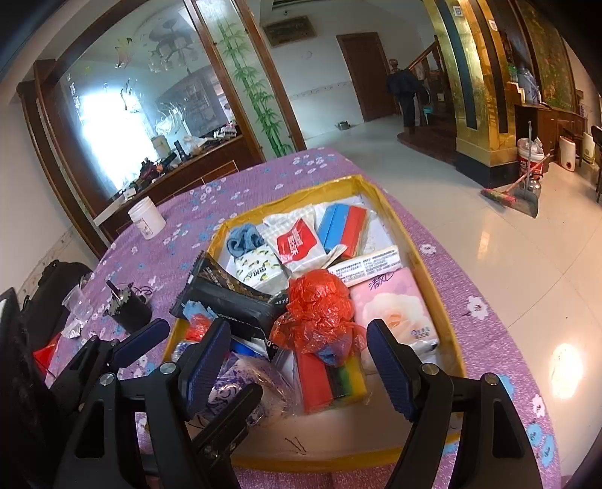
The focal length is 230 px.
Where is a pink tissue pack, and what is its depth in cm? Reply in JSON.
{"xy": [391, 305], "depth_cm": 15.7}
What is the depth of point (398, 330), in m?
0.140
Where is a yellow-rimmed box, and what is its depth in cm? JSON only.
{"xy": [414, 256], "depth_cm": 16.8}
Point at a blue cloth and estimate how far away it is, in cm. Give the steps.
Pixel: (242, 236)
Edge pixels: (226, 247), (258, 231)
Size in the image = √((258 - 226)² + (247 - 231)²) = 36 px
Physical size ≈ 4.5 cm
Depth = focal length × physical size / size in the image = 230 × 4.5 / 36 = 28.8 cm
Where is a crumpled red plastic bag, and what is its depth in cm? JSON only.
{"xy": [320, 305], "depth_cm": 14.9}
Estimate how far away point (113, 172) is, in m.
1.208
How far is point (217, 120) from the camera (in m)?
1.121
